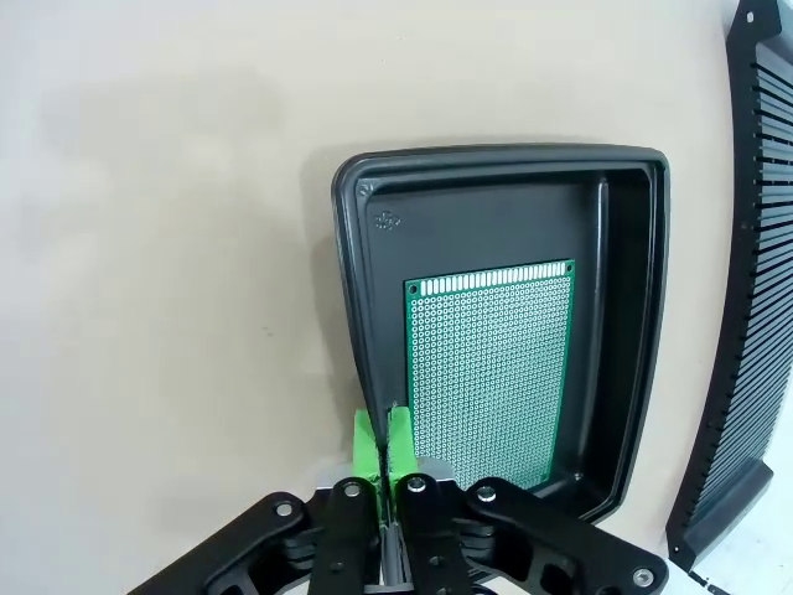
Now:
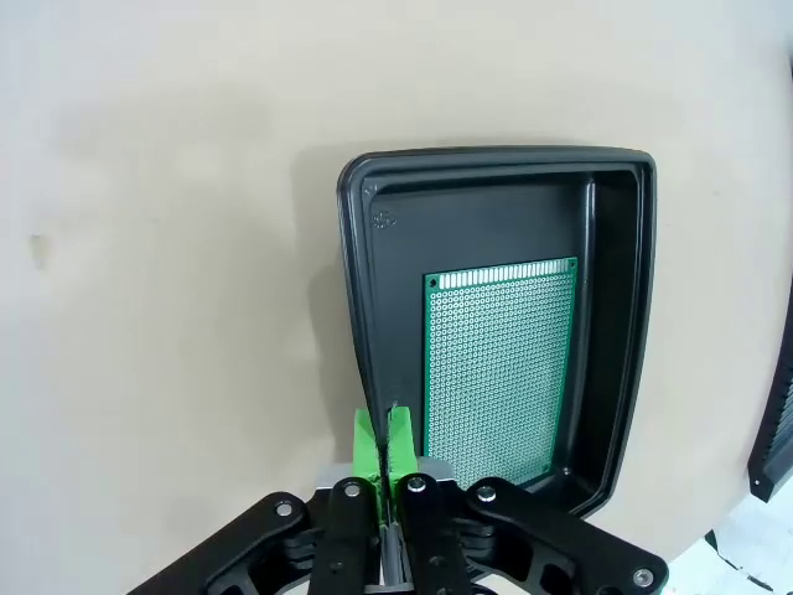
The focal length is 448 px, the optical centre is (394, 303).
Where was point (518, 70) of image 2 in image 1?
[117, 99]
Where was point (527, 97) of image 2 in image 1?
[130, 135]
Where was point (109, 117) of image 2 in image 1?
out of view
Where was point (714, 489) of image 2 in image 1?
hidden
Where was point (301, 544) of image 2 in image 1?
on the gripper
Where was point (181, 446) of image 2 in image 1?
out of view
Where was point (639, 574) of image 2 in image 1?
on the gripper
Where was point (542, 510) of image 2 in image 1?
on the gripper
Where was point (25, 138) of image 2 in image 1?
out of view
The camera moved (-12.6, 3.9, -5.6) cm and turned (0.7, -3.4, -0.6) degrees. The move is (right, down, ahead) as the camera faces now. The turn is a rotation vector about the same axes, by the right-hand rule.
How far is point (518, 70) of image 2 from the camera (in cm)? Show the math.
Same point in image 1: (117, 99)
Lens distortion: too large to triangulate
Depth by eye ~ 16.6 cm
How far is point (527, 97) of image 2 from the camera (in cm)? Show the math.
Same point in image 1: (130, 135)
Lens distortion: too large to triangulate
Depth by eye ~ 17.0 cm
